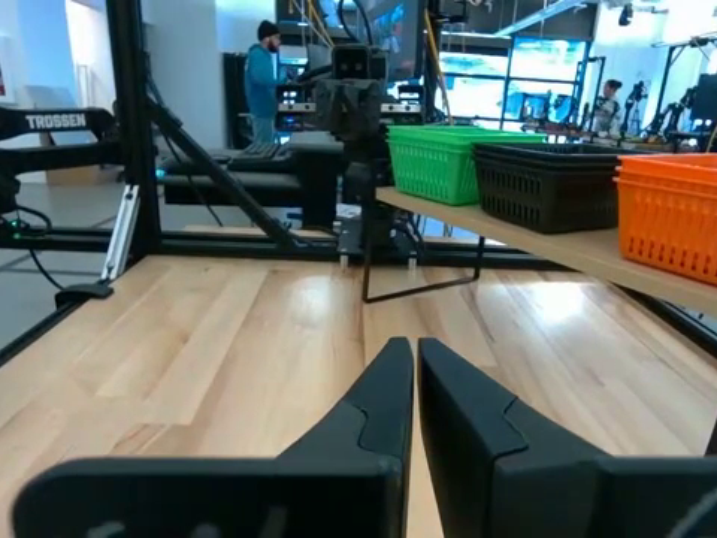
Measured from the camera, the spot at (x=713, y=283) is 30 centimetres away.
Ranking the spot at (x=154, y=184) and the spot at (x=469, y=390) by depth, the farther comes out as the spot at (x=154, y=184).
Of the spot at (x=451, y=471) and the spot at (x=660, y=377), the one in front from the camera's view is the spot at (x=451, y=471).
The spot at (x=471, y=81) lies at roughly 417 centimetres from the camera.
